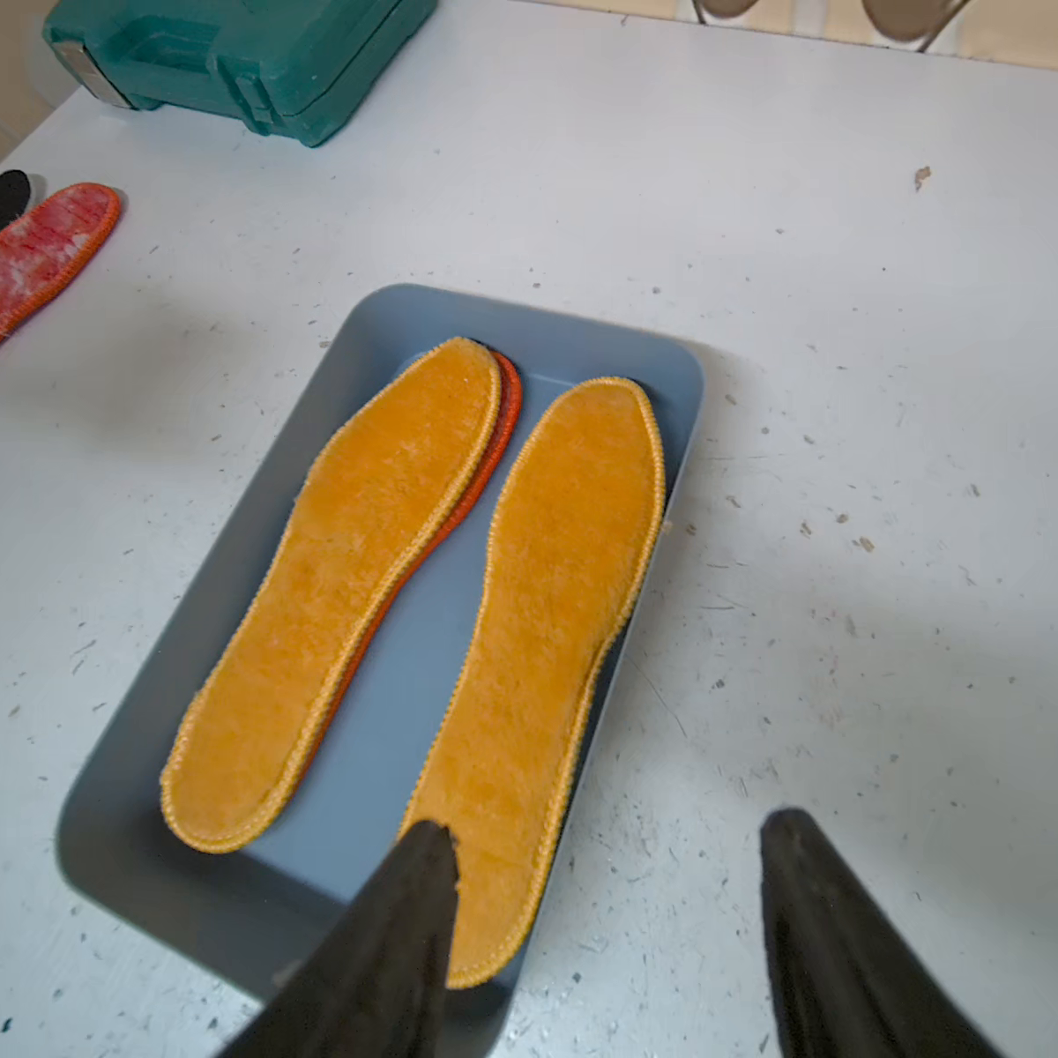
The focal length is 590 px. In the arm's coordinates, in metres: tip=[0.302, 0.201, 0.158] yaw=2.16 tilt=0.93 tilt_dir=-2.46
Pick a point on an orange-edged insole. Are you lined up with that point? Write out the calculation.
Orange-edged insole: at (507, 412)
Where the gripper would land, going straight down: (647, 843)
Error right in the image ≈ -0.066 m
Error up in the image ≈ 0.181 m
Image right, in the arm's axes = (cos(yaw), sin(yaw)) = (cos(2.16), sin(2.16)) = (-0.556, 0.831)
Image up, in the arm's axes = (-sin(yaw), cos(yaw)) = (-0.831, -0.556)
Move = error right · image right + error up · image up = -0.066 · (-0.556, 0.831) + 0.181 · (-0.831, -0.556) = (-0.114, -0.155) m
Target = tip + move = (0.302, 0.201) + (-0.114, -0.155) = (0.188, 0.046) m
Length of the move = √((-0.114)² + (-0.155)²) = 0.192 m
Lined up (within 0.02 m)? 0.192 ≥ 0.02, so no
